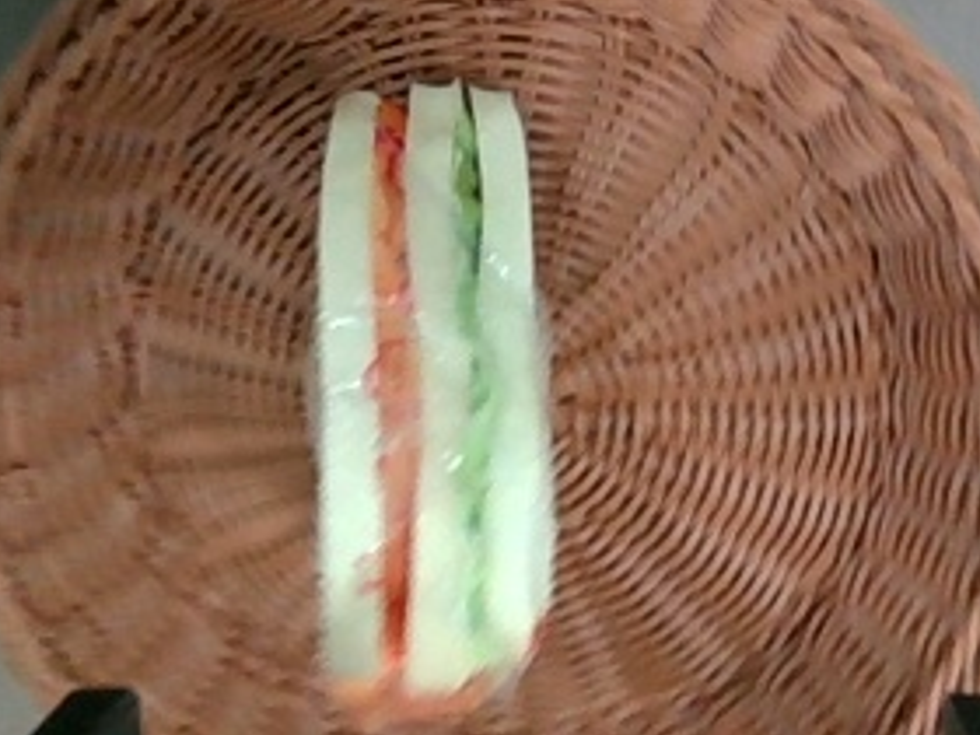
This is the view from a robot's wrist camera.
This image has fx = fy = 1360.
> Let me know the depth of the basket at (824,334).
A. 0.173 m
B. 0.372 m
B. 0.372 m
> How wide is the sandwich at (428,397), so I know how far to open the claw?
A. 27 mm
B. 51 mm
B. 51 mm
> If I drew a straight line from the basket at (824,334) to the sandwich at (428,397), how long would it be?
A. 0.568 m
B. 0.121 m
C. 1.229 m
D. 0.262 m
B. 0.121 m
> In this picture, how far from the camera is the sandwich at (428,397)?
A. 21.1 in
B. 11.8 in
B. 11.8 in
